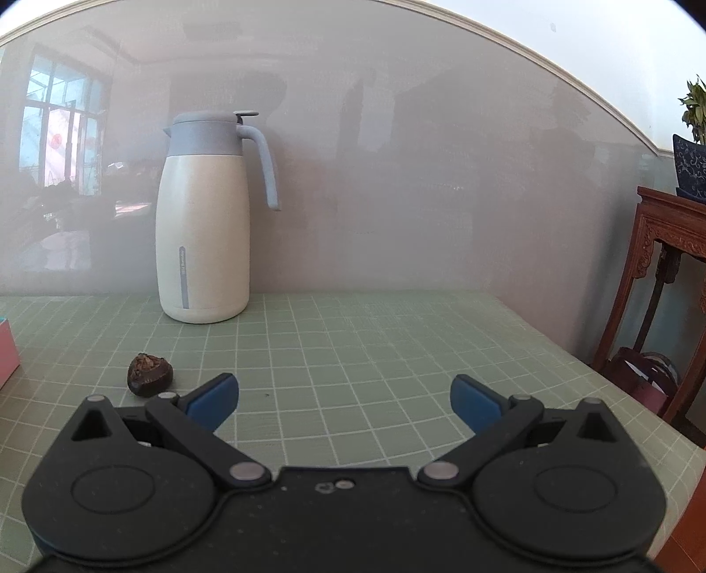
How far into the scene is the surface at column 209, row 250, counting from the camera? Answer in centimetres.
36.4 cm
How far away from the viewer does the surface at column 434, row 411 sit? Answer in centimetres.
28.3 cm
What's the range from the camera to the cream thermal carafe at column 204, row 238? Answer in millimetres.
356 mm
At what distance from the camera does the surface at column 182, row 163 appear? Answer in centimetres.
32.9 cm
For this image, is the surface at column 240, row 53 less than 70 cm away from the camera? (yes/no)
Yes
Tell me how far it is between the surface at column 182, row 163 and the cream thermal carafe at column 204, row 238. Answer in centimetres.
9.7 cm
